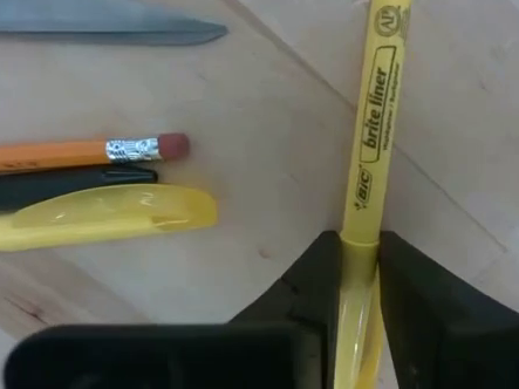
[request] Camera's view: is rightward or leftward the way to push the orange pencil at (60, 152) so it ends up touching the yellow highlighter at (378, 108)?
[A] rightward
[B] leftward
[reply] [A] rightward
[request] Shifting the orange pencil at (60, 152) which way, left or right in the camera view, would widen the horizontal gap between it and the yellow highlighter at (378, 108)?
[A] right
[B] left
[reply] [B] left
